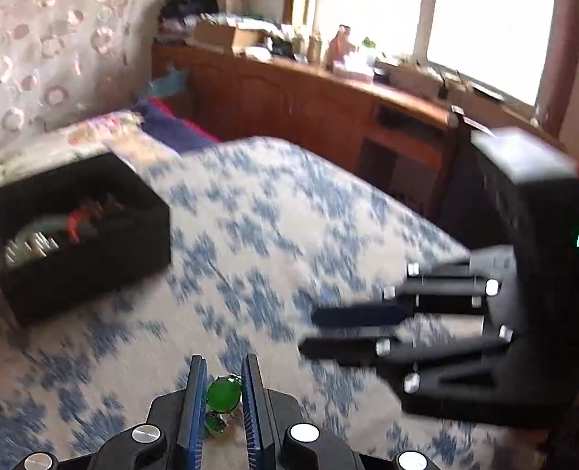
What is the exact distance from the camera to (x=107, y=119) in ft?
4.148

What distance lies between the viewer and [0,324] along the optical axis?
0.592 feet

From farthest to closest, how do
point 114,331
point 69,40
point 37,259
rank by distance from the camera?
1. point 69,40
2. point 114,331
3. point 37,259

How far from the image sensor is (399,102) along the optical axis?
1.202m

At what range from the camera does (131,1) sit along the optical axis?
1.619 m

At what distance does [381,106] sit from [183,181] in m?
1.099

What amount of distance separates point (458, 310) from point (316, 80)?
1.376 m

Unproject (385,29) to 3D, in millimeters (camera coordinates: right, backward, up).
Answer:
(546, -1573, 1076)

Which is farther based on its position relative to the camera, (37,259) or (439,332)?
(439,332)

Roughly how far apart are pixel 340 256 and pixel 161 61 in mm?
2121

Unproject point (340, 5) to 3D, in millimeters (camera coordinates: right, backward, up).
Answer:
(343, -1668, 1292)

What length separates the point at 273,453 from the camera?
0.228 ft

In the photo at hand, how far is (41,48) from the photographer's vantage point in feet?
4.504

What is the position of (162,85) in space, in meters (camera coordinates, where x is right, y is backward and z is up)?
(-0.636, -1.671, 0.821)

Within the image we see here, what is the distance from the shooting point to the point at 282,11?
1.749 m

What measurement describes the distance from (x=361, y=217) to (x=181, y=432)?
13.05 inches

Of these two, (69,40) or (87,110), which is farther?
(87,110)

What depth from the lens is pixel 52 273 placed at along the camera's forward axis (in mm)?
182

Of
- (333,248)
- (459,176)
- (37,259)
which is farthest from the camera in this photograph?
(459,176)

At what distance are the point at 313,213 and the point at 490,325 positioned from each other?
23.7cm

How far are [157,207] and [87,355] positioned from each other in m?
0.116

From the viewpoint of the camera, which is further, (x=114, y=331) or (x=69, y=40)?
(x=69, y=40)

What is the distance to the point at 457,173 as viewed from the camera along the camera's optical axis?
0.773 m
